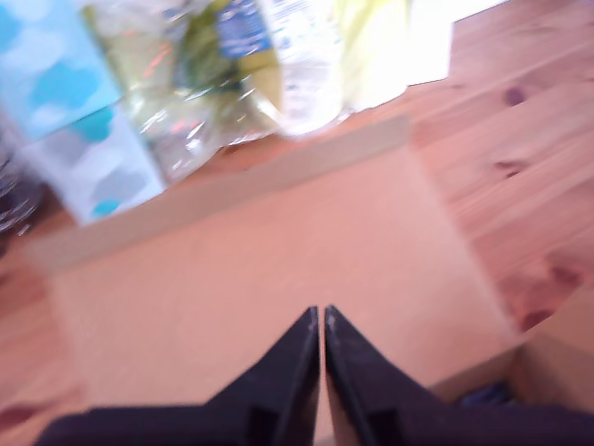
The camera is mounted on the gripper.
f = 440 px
Q1. So how far away from us is point x=61, y=370 in this picture? In cm, please.
A1. ~39.6 centimeters

Q2. Measure how far point x=462, y=25 and point x=582, y=127 are from each other. In cm, please.
A2. ~31.0 centimeters

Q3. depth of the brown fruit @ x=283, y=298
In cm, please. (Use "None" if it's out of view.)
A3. None

Q4. Locate a carton box with one point. (Use "None" if it's out of view.)
A4. x=281, y=278

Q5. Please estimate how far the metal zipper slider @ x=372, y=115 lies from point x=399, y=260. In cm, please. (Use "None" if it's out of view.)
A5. None

